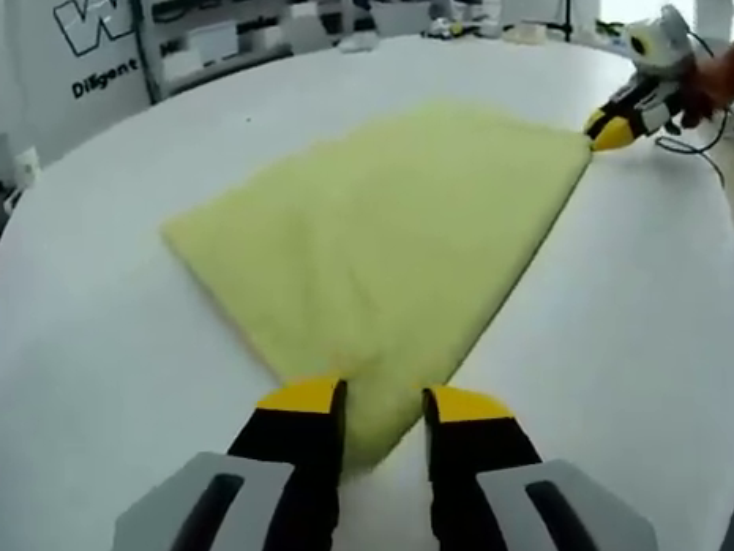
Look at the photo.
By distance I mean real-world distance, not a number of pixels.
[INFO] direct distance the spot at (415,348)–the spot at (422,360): 0.7 cm.
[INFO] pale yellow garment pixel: (384,237)
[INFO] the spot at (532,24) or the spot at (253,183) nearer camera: The spot at (253,183).
